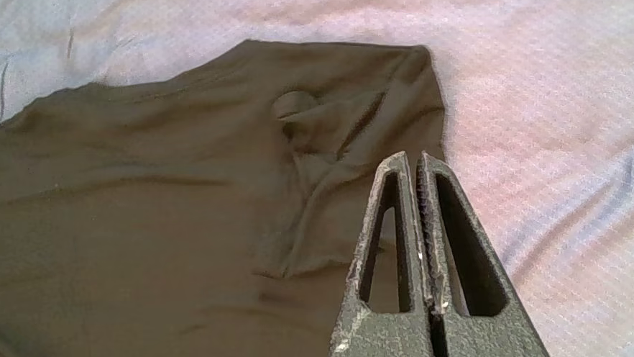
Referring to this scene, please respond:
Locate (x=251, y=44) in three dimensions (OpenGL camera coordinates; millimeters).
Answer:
(-61, 127, -450)

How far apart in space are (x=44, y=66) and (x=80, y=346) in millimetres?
290

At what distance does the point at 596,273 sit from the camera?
35.9 centimetres

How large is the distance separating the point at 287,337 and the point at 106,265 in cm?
18.8

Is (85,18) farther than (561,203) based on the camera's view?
Yes

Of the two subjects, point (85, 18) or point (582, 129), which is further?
point (85, 18)

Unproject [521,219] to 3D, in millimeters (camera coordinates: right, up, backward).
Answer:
(176, -36, -381)

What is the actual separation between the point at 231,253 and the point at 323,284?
0.091m

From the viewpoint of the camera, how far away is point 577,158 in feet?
1.217

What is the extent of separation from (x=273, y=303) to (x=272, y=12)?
278mm

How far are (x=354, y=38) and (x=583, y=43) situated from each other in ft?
0.676

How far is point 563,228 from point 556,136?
0.260 feet

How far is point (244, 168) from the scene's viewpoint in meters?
0.447

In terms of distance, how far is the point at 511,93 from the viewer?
389mm

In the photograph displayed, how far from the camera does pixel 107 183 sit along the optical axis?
475 millimetres

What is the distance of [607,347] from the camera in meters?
0.353

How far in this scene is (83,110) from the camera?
18.91 inches

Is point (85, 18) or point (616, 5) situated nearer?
point (616, 5)

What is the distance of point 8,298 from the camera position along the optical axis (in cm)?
49.8

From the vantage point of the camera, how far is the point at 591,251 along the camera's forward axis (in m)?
0.361

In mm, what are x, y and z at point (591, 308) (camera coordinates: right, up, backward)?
(227, -108, -358)
